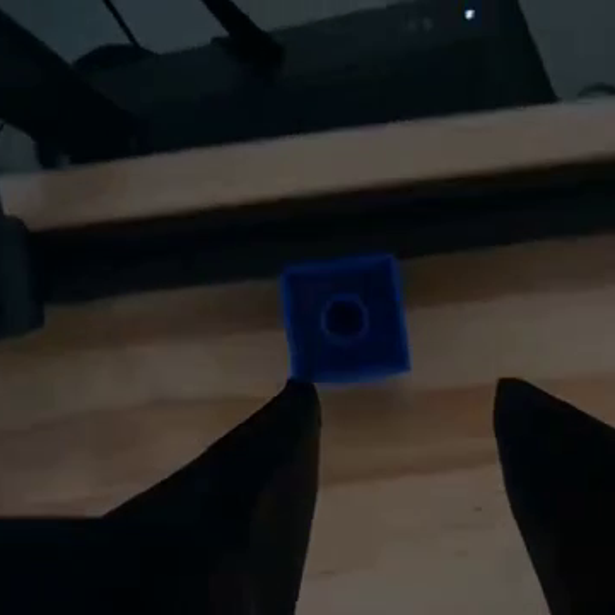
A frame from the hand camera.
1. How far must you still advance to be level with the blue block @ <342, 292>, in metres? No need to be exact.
0.05 m along the approach axis.
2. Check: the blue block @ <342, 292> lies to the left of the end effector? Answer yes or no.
yes
